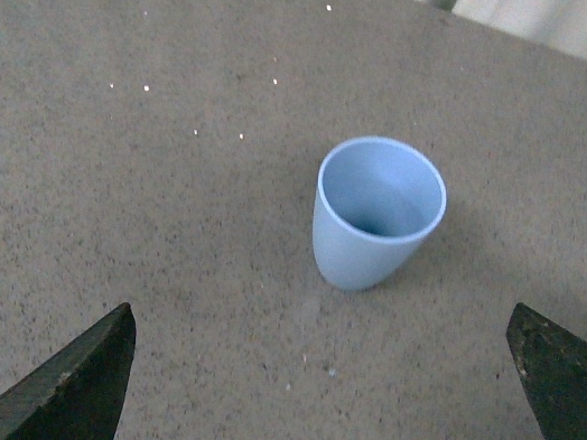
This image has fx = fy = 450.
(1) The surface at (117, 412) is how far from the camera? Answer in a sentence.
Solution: Seen from the camera, the surface at (117, 412) lies at a depth of 0.089 m.
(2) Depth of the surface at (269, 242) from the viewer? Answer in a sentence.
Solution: The distance between the camera and the surface at (269, 242) comes out to 0.353 m.
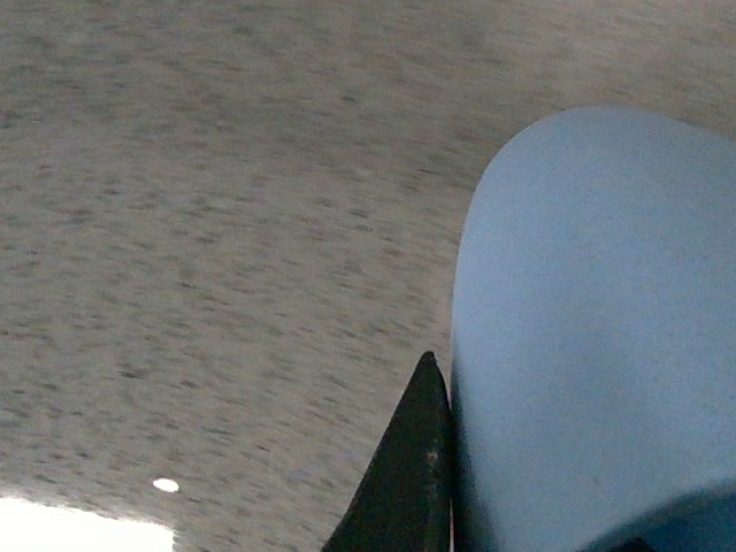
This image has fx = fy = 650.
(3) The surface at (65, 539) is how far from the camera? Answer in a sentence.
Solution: Seen from the camera, the surface at (65, 539) lies at a depth of 0.229 m.
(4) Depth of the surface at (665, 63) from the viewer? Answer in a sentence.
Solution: The distance between the camera and the surface at (665, 63) comes out to 0.220 m.
